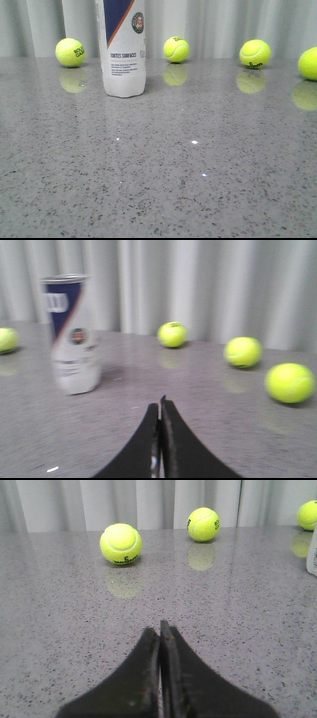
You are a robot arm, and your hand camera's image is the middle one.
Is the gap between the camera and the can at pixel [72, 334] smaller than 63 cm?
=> yep
